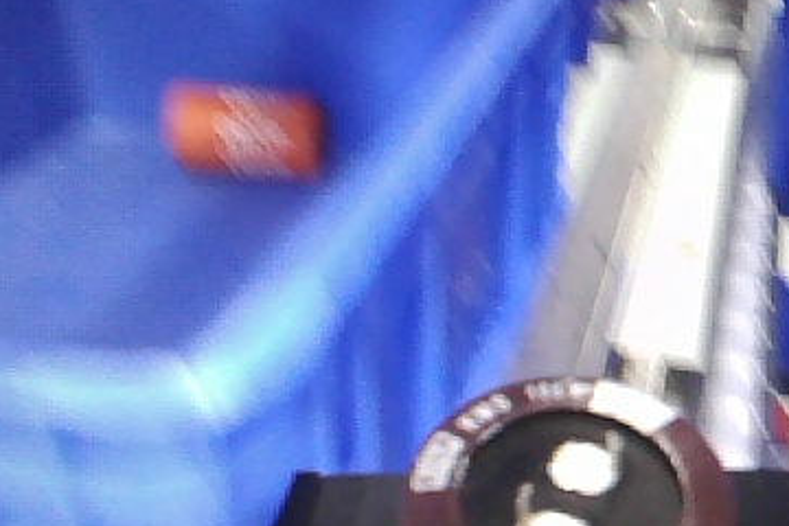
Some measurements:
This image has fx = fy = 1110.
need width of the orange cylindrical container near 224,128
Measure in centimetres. 5.0
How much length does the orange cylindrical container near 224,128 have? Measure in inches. 3.5
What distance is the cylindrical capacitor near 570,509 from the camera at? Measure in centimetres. 9.7
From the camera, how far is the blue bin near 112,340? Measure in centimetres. 51.0
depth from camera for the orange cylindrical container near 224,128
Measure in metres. 0.606
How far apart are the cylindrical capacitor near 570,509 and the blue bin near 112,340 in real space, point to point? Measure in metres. 0.461
